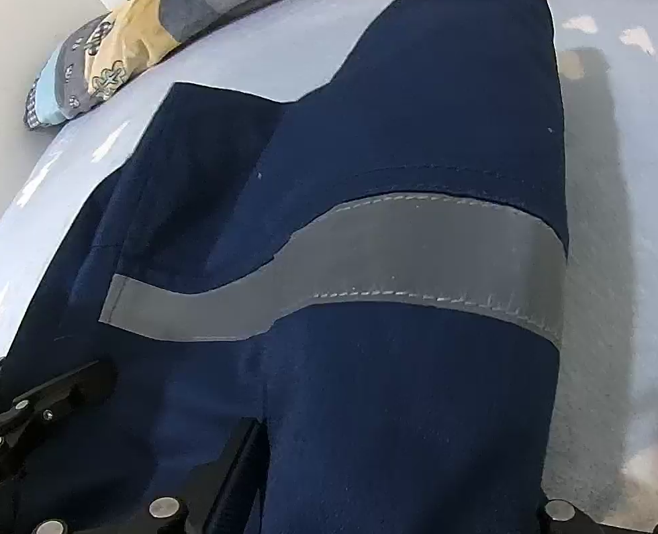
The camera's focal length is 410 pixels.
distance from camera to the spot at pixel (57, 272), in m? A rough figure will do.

0.20 m

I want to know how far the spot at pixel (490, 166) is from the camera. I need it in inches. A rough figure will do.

4 in

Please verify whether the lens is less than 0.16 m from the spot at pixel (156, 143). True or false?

False

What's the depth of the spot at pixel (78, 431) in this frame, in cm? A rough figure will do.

16 cm

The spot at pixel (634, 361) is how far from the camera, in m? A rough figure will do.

0.11 m

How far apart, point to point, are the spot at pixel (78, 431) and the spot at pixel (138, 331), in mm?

58 mm

